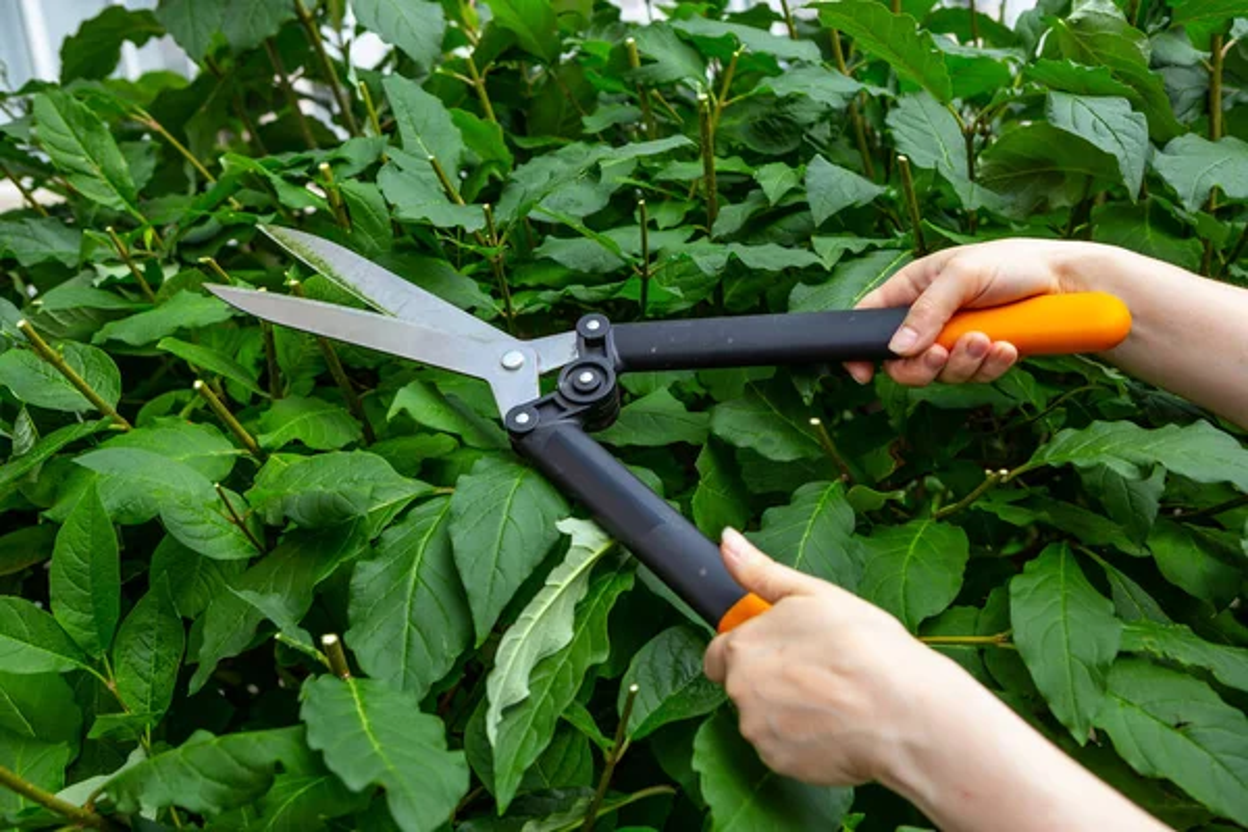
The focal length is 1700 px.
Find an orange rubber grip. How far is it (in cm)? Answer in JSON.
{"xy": [1047, 325], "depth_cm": 106.5}
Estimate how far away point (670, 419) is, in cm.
111.9
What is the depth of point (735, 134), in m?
1.314
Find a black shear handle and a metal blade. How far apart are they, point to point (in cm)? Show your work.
Black shear handle: pixel (641, 523), depth ≈ 98.0 cm
Metal blade: pixel (402, 340), depth ≈ 109.0 cm
Offset in the image plane ≈ 18.8 cm
Depth offset = 109.0 − 98.0 = 11.0 cm
Total distance = √(offset in the image plane² + depth offset²) = √(18.8² + 11.0²) = 21.8 cm
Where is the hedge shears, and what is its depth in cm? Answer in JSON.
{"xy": [631, 352], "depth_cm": 108.3}
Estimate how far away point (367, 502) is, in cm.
101.2
